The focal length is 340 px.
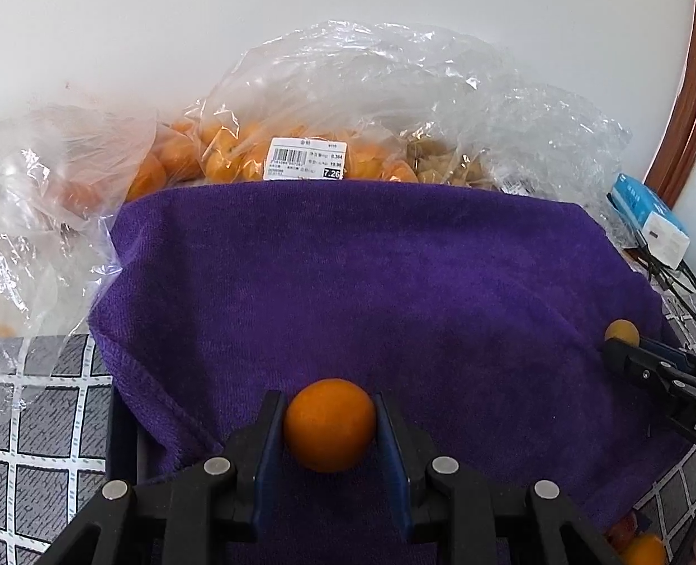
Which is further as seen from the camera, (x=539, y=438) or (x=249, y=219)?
(x=249, y=219)

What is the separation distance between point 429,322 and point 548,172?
26.7cm

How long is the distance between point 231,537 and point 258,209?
0.158m

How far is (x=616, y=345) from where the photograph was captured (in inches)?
6.22

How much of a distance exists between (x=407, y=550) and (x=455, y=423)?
0.058m

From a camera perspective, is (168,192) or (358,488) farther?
(168,192)

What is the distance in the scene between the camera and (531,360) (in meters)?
0.165

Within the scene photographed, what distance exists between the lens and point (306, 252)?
0.626 feet

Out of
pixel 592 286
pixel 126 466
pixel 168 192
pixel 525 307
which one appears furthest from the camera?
pixel 592 286

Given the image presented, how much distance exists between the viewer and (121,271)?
0.394ft

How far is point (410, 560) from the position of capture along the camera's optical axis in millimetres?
91

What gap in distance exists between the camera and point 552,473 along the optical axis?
12.0 cm

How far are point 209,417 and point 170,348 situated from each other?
0.032 meters

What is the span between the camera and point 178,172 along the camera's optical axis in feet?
0.786

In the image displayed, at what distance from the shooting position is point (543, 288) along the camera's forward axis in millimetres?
211

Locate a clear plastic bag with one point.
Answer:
(17, 217)

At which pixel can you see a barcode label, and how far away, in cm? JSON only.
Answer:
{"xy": [306, 160], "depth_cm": 23.6}

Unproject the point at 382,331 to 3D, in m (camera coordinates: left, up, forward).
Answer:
(-0.016, -0.023, 0.163)

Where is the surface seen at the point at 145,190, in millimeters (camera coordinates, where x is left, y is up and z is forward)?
(144, 70, 212)
